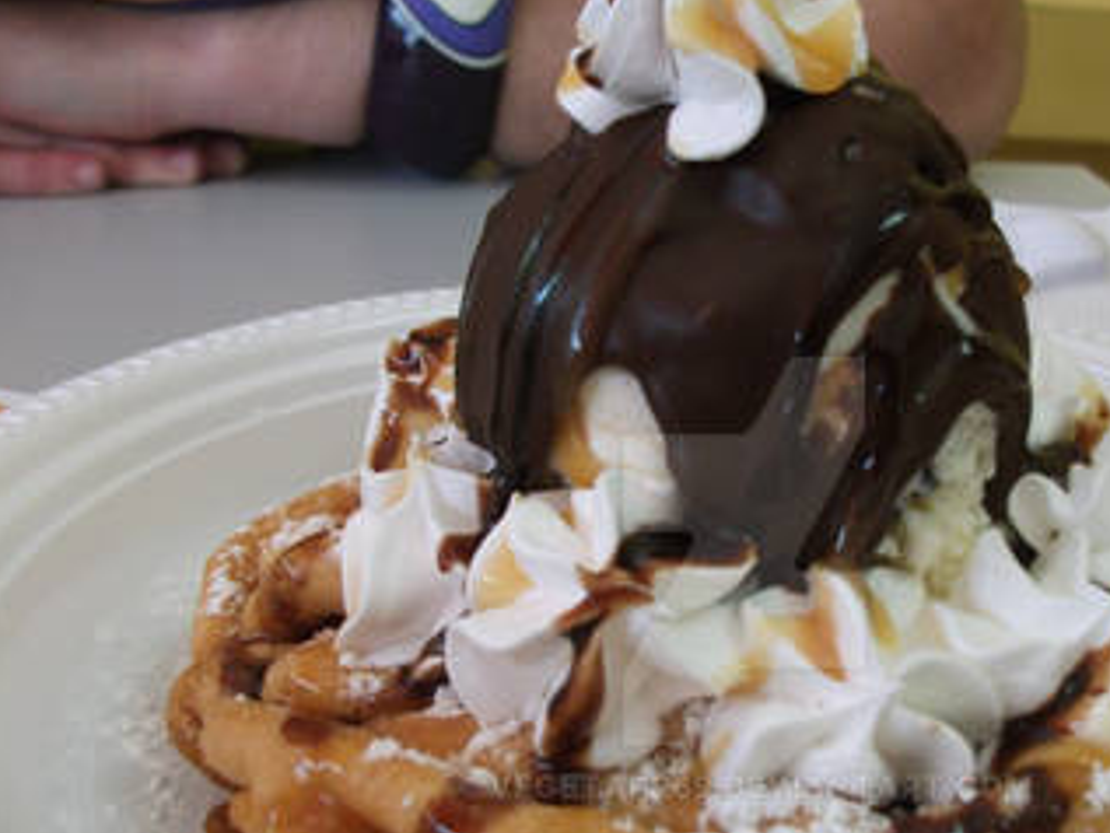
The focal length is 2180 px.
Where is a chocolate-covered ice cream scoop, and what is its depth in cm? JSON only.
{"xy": [754, 313], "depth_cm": 27.6}
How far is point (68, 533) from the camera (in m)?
0.35
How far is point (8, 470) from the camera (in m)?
0.35
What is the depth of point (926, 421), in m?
0.29
